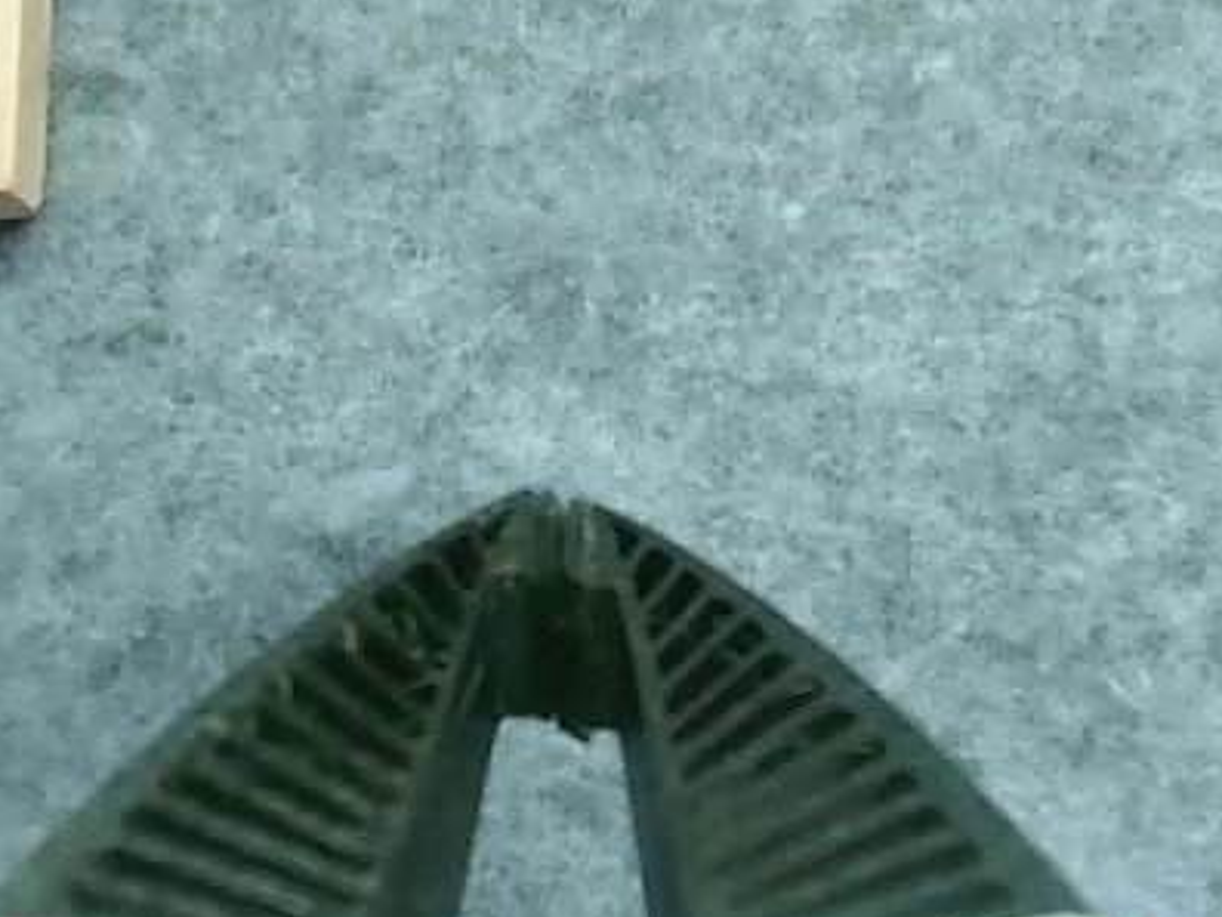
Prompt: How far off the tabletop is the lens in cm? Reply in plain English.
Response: It's 15.0 cm up.

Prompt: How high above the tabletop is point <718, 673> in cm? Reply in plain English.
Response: Its height is 4.3 cm.

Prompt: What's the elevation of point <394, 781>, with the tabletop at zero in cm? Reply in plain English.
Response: Its height is 5.2 cm.

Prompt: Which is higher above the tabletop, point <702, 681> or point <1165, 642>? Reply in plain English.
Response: It's point <702, 681>.

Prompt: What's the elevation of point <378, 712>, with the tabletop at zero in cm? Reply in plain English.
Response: Its height is 4.5 cm.

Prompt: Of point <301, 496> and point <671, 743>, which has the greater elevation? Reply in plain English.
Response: Point <671, 743> is higher.

